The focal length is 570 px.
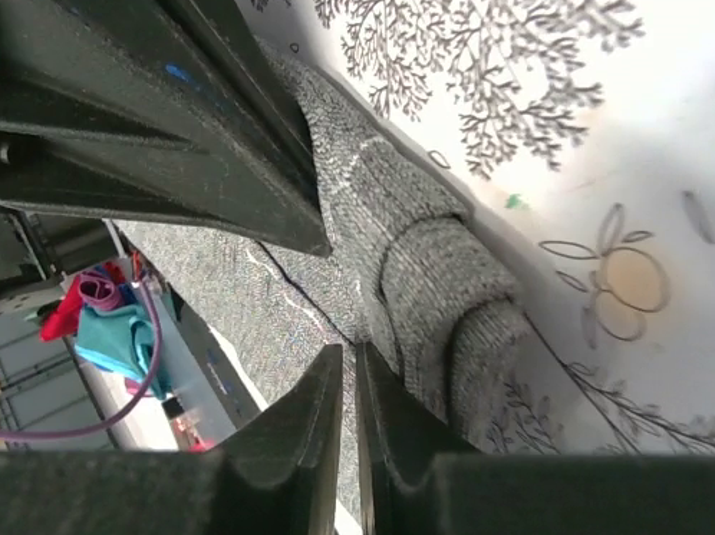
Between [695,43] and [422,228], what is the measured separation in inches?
1.97

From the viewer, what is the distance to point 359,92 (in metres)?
0.117

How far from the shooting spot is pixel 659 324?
79 mm

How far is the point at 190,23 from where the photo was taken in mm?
104

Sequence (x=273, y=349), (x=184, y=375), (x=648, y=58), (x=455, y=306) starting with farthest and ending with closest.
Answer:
(x=184, y=375) > (x=273, y=349) > (x=455, y=306) > (x=648, y=58)

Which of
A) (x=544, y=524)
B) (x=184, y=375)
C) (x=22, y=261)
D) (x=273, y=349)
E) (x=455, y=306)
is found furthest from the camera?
(x=184, y=375)

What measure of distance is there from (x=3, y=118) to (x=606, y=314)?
4.44 inches

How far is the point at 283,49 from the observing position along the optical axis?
13.6cm

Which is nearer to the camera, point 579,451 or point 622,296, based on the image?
point 622,296

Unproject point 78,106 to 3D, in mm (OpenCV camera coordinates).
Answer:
(-54, -31, 109)

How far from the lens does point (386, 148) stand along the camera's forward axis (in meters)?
0.111

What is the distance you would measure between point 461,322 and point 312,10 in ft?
0.238

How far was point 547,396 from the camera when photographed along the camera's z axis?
0.348 feet

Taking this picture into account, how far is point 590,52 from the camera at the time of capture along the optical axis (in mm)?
71

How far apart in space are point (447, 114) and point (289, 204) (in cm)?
3.6

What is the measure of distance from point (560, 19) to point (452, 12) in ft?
0.065

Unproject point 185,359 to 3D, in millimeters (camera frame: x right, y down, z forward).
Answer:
(-166, 89, 544)

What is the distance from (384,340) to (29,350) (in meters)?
2.628

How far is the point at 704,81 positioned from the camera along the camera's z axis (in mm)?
62

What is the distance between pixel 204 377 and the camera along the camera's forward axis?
486 mm

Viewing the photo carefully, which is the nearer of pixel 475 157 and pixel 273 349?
pixel 475 157

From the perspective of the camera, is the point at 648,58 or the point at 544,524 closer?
the point at 544,524

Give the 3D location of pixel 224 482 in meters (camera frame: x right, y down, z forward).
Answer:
(-0.009, 0.015, 0.039)
